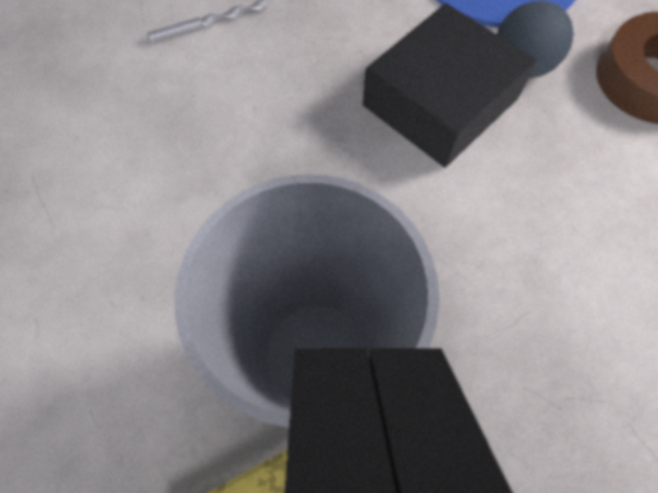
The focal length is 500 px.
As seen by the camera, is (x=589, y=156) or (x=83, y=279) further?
(x=589, y=156)

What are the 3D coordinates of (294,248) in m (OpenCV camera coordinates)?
(-0.013, 0.001, 0.185)

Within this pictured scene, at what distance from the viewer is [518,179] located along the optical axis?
0.265m

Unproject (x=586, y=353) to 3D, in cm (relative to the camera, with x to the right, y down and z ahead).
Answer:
(11.6, 4.8, 22.9)

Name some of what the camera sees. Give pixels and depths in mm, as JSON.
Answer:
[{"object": "box", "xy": [445, 82], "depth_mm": 252}, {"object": "ball", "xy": [539, 34], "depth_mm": 258}, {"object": "cup", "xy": [300, 286], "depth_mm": 214}]

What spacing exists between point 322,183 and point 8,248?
19.4 cm

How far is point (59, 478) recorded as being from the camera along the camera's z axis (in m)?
0.209

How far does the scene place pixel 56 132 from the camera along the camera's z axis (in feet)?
0.921

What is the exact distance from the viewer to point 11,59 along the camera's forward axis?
30.3 cm

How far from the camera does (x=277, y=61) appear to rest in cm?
29.9

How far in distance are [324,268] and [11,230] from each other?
175 millimetres

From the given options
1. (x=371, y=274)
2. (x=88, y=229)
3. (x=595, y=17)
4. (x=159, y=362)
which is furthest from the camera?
(x=595, y=17)

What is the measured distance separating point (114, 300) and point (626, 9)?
13.53 inches

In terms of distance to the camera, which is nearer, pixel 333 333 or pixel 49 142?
pixel 333 333

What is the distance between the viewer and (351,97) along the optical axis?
0.288 meters

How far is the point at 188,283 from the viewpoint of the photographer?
140 mm

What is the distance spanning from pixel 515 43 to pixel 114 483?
11.27 inches

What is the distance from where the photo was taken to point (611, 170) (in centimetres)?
26.7
